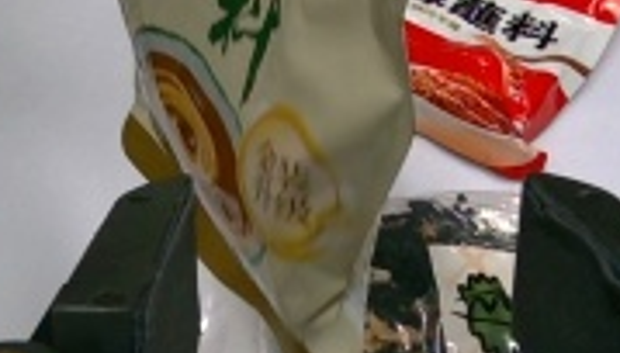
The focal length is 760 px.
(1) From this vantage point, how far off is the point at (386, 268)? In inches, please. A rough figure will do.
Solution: 10
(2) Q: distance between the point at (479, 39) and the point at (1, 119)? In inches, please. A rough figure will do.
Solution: 9
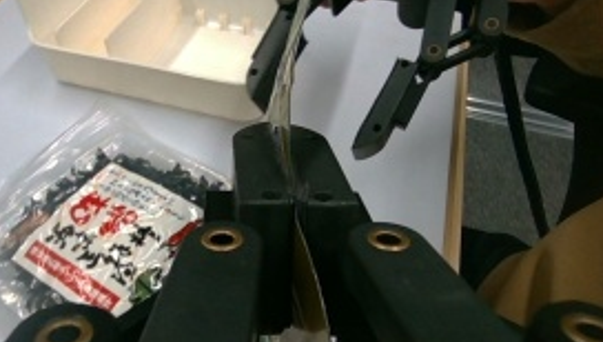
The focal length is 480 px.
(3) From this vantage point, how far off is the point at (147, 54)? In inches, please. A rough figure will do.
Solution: 17
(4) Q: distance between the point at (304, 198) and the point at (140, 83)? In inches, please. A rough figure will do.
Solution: 14
